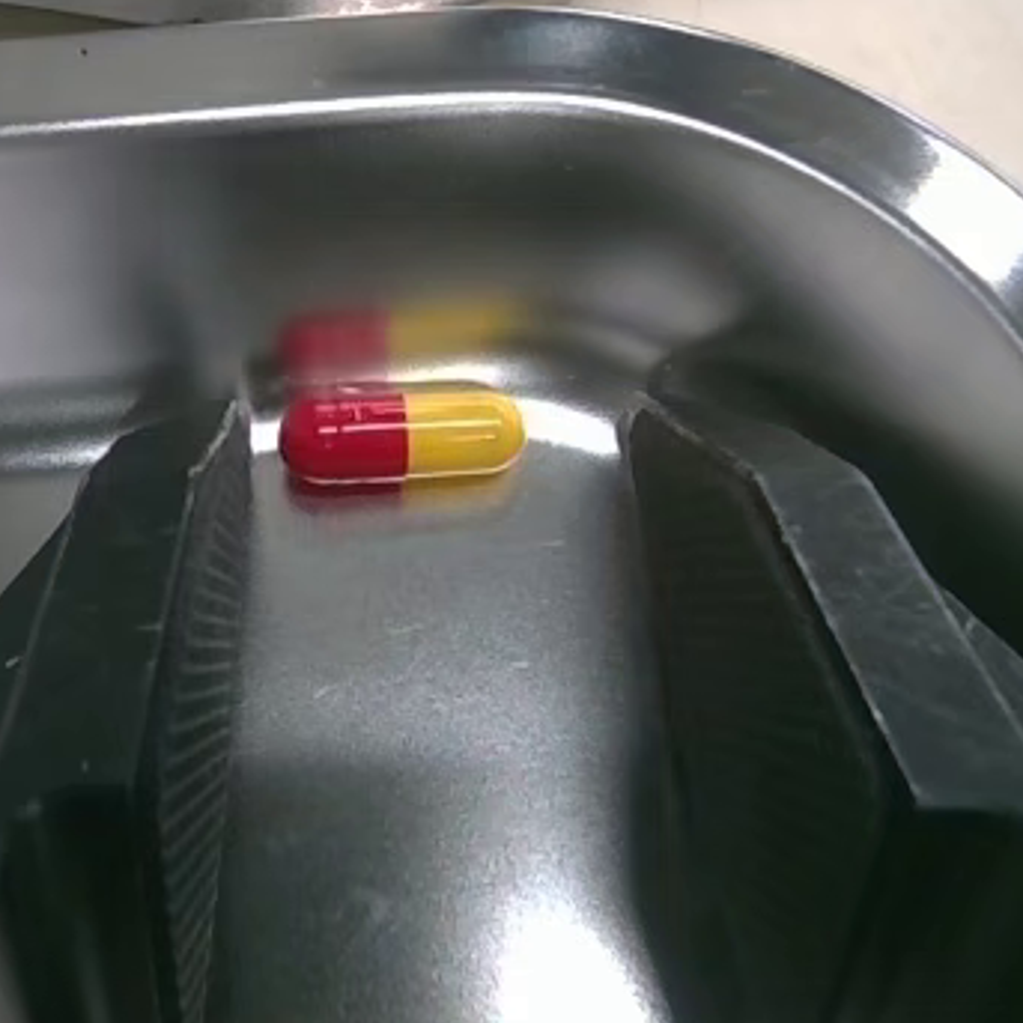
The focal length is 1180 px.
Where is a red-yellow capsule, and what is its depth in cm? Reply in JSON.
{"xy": [347, 433], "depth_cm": 10.1}
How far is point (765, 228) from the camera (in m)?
0.094
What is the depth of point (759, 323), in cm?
9.8
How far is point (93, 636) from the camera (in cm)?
6.6
